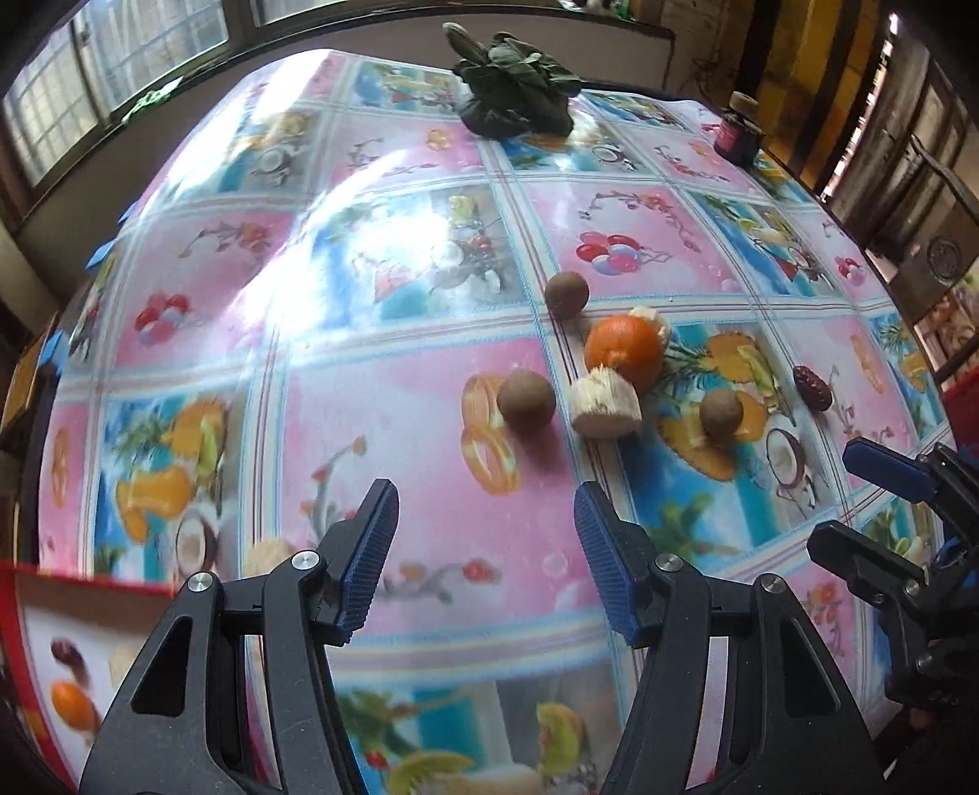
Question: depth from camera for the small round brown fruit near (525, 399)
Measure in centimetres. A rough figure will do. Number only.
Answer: 14

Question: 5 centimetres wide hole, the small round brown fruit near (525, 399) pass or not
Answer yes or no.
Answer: yes

